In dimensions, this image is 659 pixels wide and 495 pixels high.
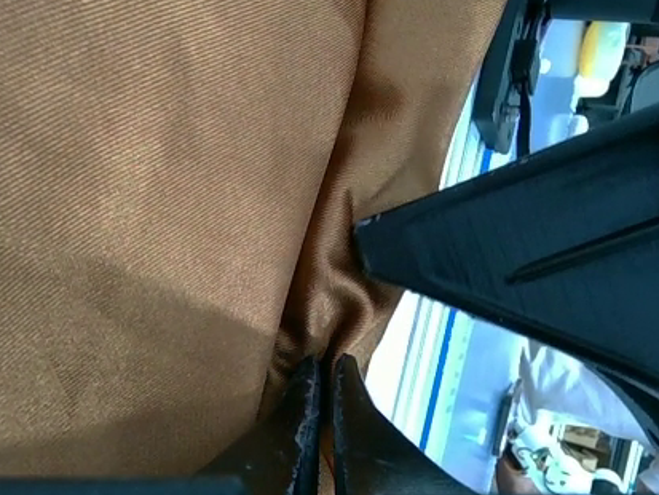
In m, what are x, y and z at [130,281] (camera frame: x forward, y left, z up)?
(0.098, 0.032, -0.005)

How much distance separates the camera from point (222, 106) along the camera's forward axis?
0.367 ft

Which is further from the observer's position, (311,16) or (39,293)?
(311,16)

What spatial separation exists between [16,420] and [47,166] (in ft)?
0.114

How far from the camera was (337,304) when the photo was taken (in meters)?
0.146

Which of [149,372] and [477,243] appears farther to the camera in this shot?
[477,243]

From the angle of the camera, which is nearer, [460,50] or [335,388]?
[335,388]

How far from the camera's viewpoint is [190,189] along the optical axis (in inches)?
4.24

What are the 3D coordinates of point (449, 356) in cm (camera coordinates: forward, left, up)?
(33.6, -6.5, -5.9)

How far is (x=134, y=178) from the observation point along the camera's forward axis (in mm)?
96

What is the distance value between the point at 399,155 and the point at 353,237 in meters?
0.023

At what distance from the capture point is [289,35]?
126 millimetres

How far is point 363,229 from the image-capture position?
0.464 feet

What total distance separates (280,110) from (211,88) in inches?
0.87

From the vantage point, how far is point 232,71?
0.112 meters

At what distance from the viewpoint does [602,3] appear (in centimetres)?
30.8

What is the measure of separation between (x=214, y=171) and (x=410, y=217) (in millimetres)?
48

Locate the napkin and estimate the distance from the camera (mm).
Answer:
(78, 171), 86 mm
